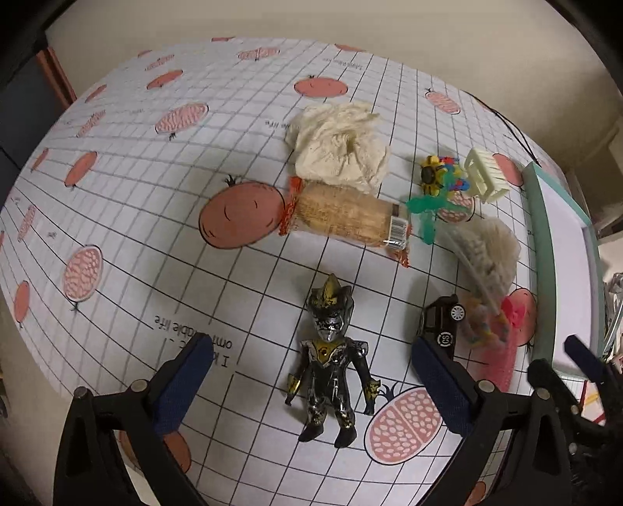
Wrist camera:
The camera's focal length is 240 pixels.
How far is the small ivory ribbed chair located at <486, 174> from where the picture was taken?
0.168 m.
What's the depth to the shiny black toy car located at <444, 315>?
0.141 m.
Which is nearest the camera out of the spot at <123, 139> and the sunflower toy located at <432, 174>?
The sunflower toy located at <432, 174>.
